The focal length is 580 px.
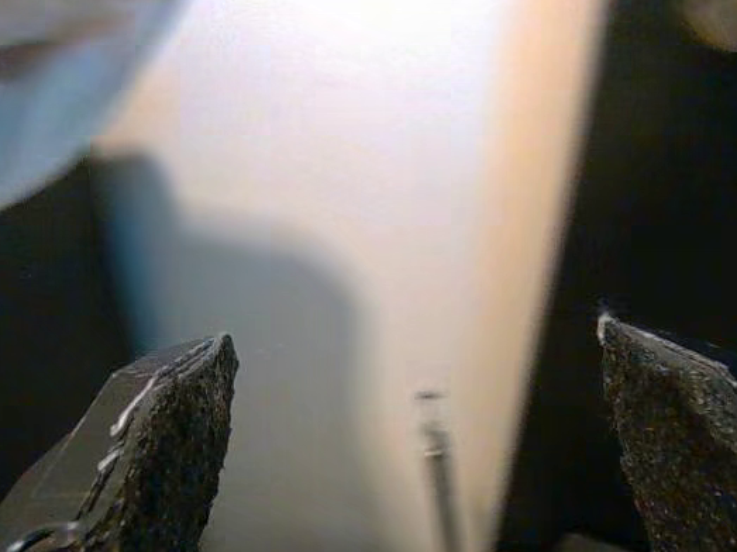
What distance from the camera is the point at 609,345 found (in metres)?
0.10

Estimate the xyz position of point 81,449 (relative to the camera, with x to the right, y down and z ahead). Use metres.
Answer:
(-0.034, 0.021, 0.068)

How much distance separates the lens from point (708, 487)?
0.237ft

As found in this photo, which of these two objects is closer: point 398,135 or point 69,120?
point 69,120

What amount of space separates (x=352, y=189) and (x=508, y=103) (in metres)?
0.15

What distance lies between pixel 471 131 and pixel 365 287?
18.1 centimetres

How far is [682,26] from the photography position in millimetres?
290

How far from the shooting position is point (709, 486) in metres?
0.07

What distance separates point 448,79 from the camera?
0.44 meters

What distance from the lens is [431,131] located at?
0.47 m

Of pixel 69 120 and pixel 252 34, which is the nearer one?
pixel 69 120

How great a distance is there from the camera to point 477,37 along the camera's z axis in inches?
16.61

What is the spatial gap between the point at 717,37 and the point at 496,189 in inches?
8.33

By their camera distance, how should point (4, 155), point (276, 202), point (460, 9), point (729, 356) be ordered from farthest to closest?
point (276, 202) → point (460, 9) → point (4, 155) → point (729, 356)

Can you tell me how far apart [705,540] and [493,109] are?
40.8cm

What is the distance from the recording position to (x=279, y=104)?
1.587 ft

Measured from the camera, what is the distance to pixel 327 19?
44.1 cm

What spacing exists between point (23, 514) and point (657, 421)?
0.09m

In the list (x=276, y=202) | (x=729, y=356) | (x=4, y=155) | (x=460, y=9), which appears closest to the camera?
(x=729, y=356)

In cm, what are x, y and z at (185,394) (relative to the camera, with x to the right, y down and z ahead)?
(-2.6, 1.7, 8.2)

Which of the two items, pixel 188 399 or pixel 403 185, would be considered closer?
pixel 188 399

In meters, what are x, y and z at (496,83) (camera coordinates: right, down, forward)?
(0.096, -0.144, 0.434)
